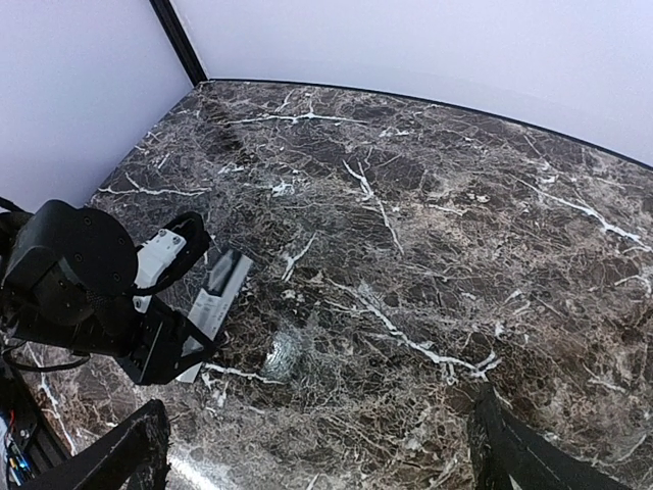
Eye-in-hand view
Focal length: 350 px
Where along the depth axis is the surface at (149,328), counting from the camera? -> Around 258 millimetres.
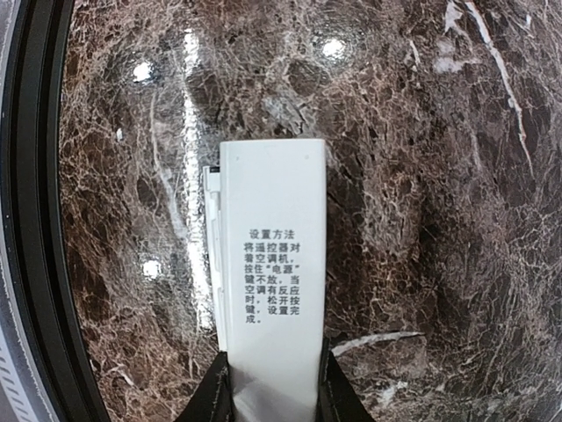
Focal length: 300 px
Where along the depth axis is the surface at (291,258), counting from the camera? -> Around 80 millimetres.
